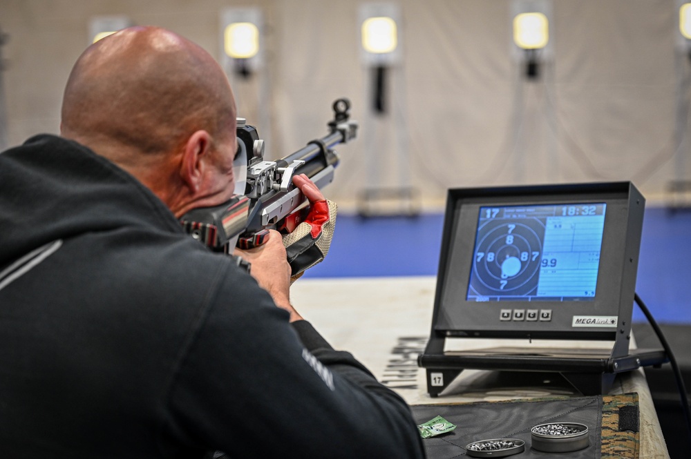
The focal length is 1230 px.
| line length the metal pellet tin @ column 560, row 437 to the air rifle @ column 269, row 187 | 0.57 m |
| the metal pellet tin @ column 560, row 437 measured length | 0.08 m |
